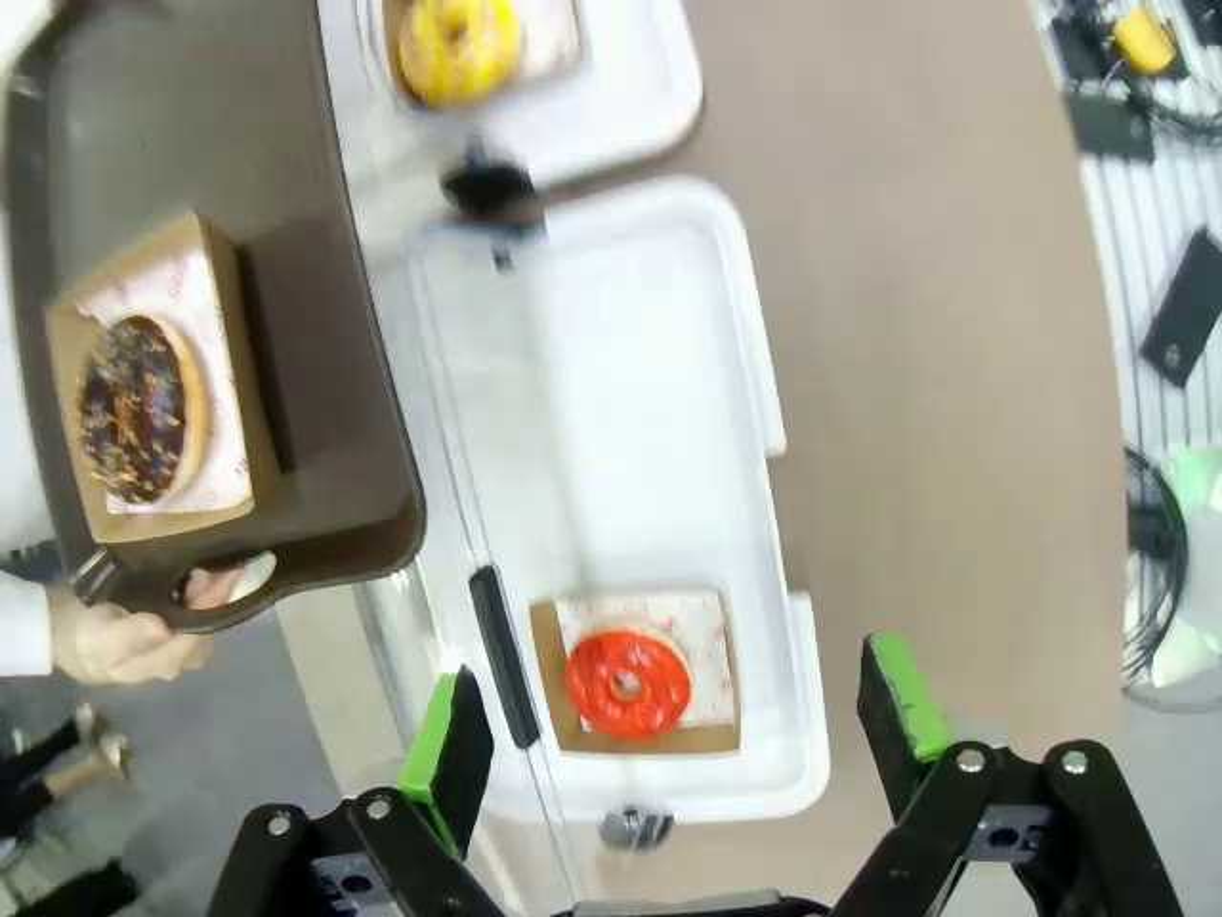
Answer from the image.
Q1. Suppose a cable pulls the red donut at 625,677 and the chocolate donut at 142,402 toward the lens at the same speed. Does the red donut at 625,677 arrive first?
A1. no

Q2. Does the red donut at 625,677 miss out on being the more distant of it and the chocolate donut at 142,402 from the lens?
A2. no

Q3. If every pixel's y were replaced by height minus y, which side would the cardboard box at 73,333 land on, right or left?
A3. left

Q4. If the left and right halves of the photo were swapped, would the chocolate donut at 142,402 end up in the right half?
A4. yes

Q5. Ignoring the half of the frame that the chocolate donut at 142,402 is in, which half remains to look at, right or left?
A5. right

